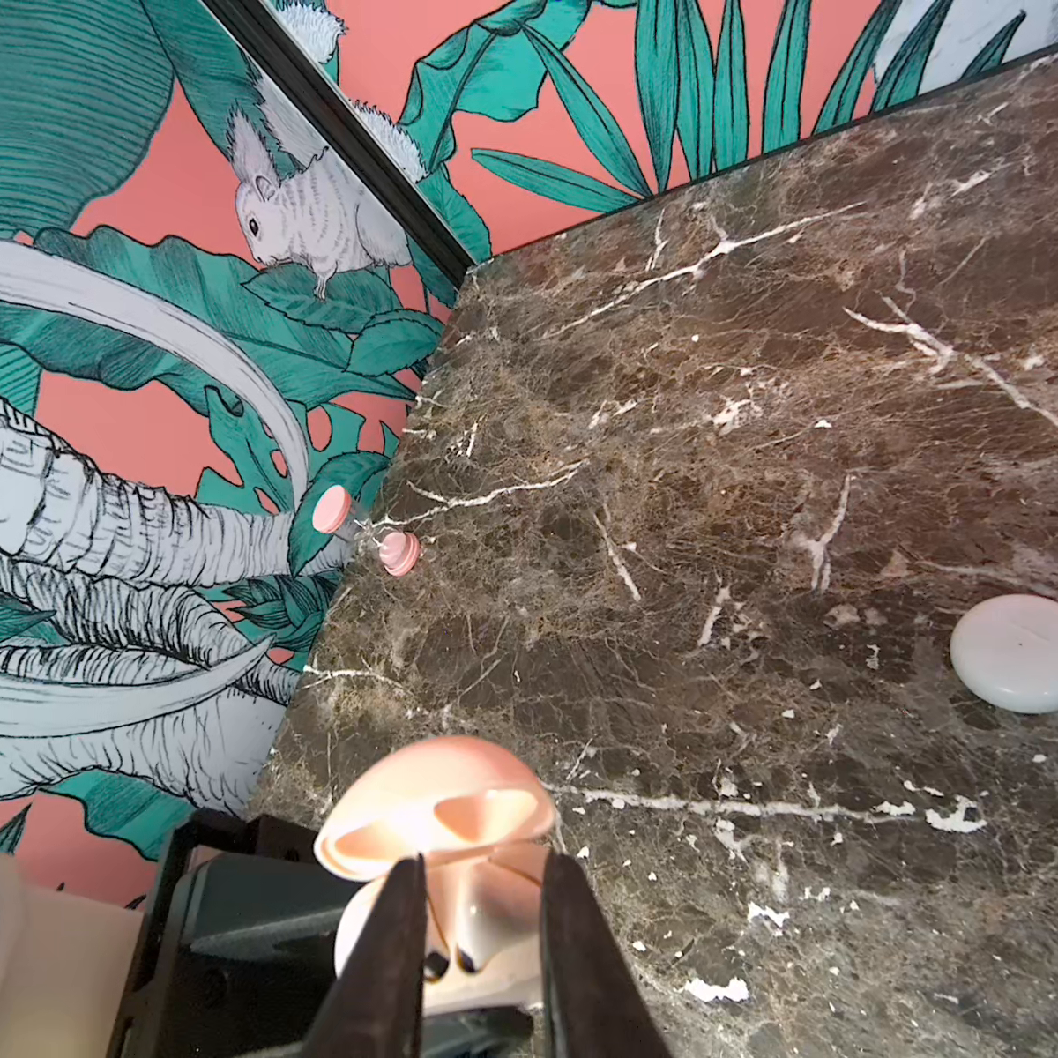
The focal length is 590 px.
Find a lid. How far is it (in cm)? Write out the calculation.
Position in the image: (451, 795)
Edges: (321, 828), (535, 776)
Span in the image = sqrt((535 - 321)^2 + (828 - 776)^2) = 220 px
Real span ≈ 4.4 cm
Distance from the camera = focal length * real span / span in the image = 590 * 4.4 / 220 = 11.8 cm
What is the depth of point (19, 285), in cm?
48.8
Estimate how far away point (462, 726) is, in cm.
47.0
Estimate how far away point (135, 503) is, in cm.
56.0
